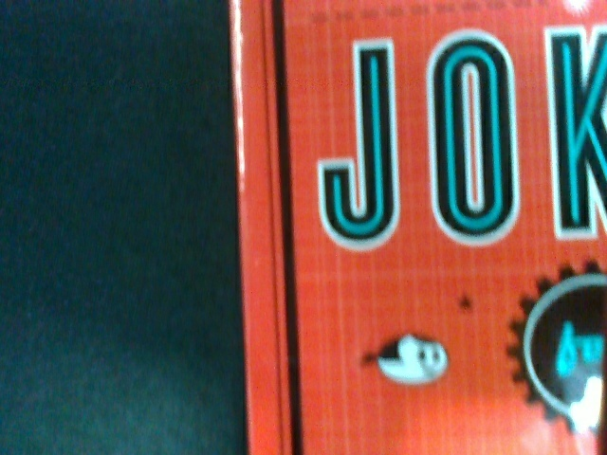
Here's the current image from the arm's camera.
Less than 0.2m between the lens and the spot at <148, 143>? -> yes
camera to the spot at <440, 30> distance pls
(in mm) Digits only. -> 89
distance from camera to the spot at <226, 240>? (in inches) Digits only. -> 4.0
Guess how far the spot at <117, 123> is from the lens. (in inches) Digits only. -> 4.0
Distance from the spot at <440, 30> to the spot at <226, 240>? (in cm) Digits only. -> 4.9
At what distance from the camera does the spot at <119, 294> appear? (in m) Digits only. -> 0.102
